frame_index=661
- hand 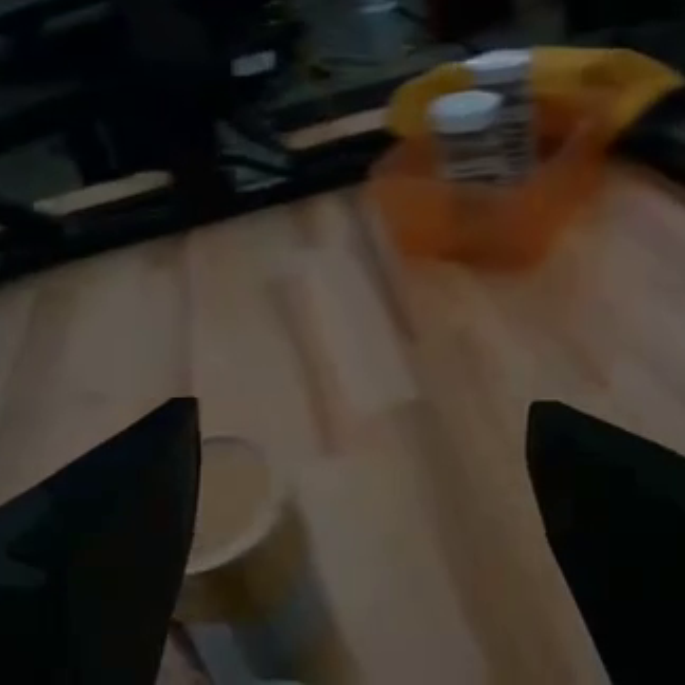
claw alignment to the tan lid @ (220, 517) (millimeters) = left by 38; down by 78
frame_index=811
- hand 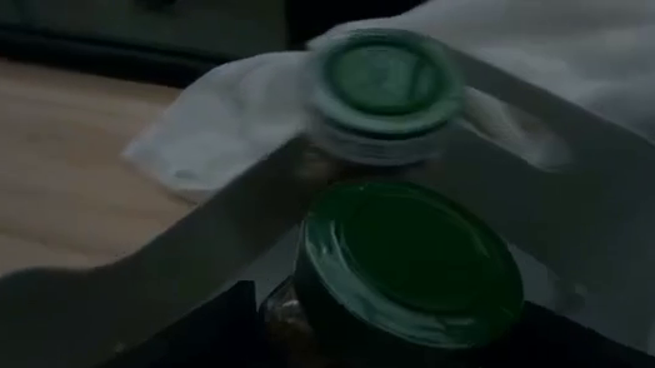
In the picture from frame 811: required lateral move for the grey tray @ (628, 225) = right
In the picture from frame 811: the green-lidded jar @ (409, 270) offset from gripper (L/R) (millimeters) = right by 4
